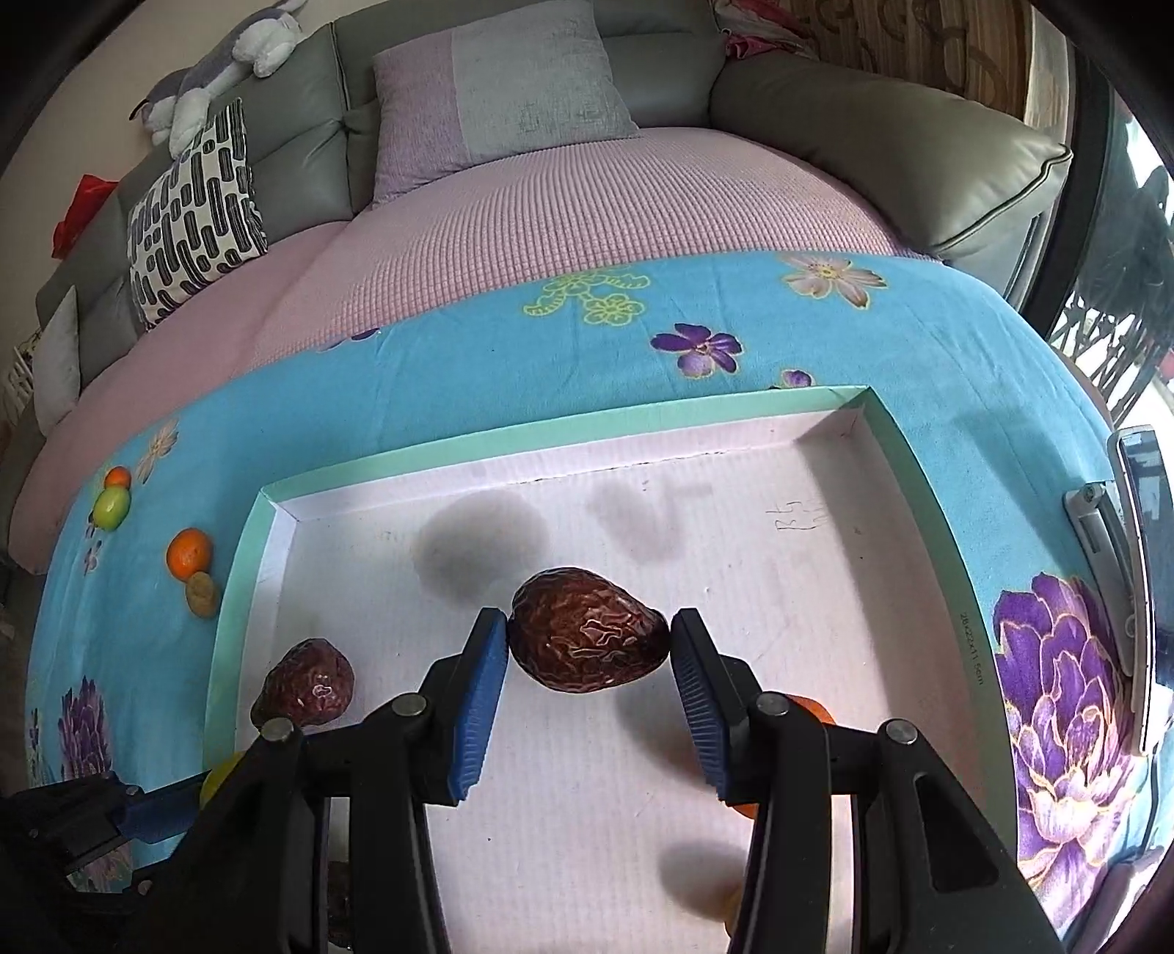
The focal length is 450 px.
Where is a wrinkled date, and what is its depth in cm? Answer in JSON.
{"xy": [580, 634], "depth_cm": 11.0}
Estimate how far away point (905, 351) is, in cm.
20.5
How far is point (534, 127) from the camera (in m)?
0.46
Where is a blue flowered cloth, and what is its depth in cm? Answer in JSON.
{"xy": [585, 336], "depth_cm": 24.5}
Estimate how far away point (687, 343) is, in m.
0.23
